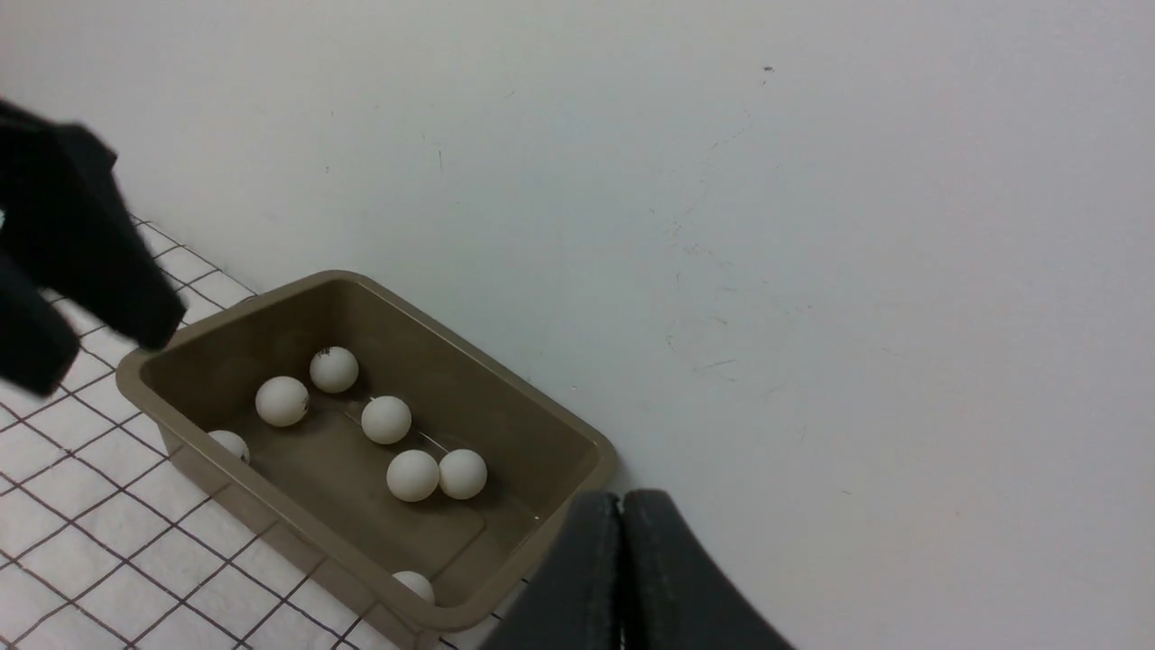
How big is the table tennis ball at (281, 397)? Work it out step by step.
Real size ≈ 3.9 cm
Opposite edges: (281, 376), (281, 426)
Size in pixels = 426 - 376 = 50 px
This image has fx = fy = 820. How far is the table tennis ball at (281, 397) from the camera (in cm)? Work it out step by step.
Distance from the camera = focal length × real size / size in pixels = 820 × 3.9 / 50 = 64.0 cm
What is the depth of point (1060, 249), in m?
0.45
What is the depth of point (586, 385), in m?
0.64
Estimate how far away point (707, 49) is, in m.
0.49
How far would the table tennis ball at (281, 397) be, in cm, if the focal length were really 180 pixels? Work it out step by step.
Distance from the camera = focal length × real size / size in pixels = 180 × 3.9 / 50 = 14.0 cm
